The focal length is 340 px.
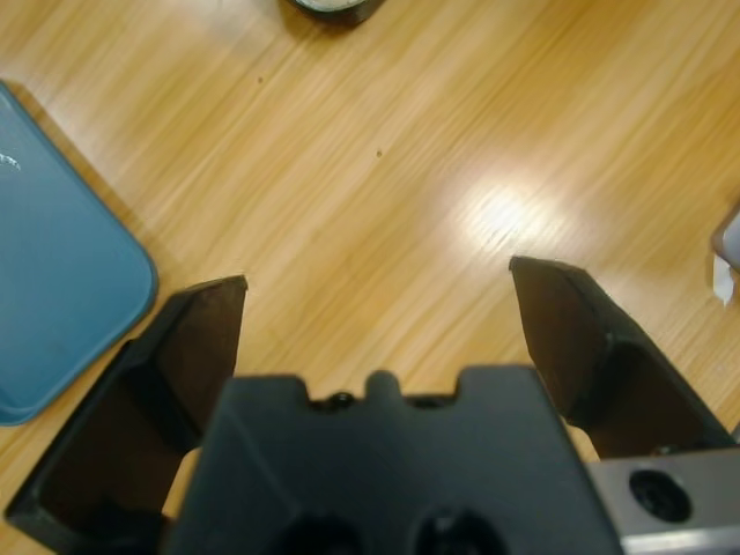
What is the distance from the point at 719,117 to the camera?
236 mm

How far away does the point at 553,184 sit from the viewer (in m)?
0.238

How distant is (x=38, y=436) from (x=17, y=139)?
0.217 metres

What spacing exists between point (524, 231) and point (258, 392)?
229mm

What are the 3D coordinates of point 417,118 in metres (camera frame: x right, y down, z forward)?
(0.028, -0.126, 0.238)

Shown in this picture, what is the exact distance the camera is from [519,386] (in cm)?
5.4

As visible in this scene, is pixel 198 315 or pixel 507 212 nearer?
pixel 198 315

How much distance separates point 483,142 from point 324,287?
0.150 metres

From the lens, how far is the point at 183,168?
240 mm

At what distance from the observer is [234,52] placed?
23.8cm

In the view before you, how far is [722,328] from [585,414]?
0.247m

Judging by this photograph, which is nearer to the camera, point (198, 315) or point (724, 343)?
point (198, 315)

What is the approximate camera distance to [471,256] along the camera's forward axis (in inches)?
9.46

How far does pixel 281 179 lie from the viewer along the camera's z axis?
0.240 meters

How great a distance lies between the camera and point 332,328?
242 millimetres

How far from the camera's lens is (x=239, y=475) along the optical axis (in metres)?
0.044

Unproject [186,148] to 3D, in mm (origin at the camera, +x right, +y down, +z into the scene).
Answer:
(-134, -106, 239)

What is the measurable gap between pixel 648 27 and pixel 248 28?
28.3cm

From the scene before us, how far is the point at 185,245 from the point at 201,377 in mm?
186

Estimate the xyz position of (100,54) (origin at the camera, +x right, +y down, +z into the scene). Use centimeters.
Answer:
(-19.9, -17.6, 23.8)

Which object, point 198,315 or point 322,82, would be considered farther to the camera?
point 322,82
